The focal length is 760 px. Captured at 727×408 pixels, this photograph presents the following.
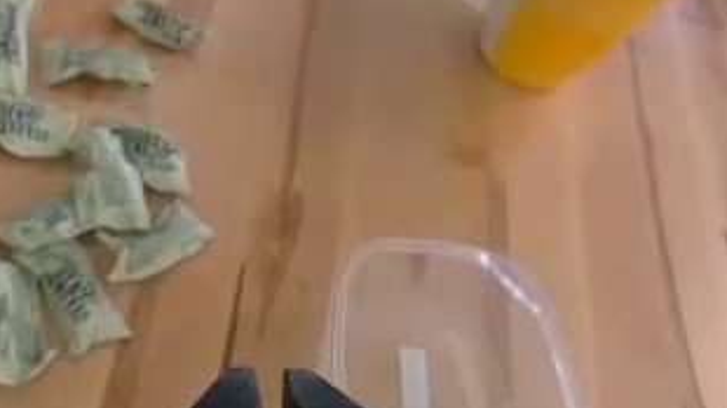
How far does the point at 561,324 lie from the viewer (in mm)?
387

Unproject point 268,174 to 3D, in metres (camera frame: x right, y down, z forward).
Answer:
(-0.047, -0.014, 0.375)

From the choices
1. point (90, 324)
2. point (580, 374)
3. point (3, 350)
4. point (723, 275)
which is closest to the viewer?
point (3, 350)

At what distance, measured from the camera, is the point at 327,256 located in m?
0.360

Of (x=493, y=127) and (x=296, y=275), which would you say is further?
(x=493, y=127)

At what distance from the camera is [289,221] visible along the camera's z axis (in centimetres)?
36.3

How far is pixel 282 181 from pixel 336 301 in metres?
0.068

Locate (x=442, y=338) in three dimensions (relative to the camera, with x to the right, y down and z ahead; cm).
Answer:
(3.4, 6.2, 35.6)

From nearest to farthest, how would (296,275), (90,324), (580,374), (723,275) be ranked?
1. (90,324)
2. (296,275)
3. (580,374)
4. (723,275)

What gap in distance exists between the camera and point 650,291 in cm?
42.2

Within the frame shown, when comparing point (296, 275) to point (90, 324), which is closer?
point (90, 324)

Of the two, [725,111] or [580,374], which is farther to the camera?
[725,111]

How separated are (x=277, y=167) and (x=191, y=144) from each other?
4.4cm

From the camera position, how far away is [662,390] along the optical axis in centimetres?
38.6

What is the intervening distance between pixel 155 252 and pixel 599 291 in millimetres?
224

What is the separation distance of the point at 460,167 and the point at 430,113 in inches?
1.49

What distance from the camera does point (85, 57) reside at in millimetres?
372

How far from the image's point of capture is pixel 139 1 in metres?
0.409

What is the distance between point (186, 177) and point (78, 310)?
0.092 m

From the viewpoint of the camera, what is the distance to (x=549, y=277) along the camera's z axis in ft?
1.320

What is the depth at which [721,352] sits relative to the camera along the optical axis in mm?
413

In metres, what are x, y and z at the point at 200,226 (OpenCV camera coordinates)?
(-0.073, 0.010, 0.338)

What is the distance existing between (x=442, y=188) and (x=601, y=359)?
0.113 meters
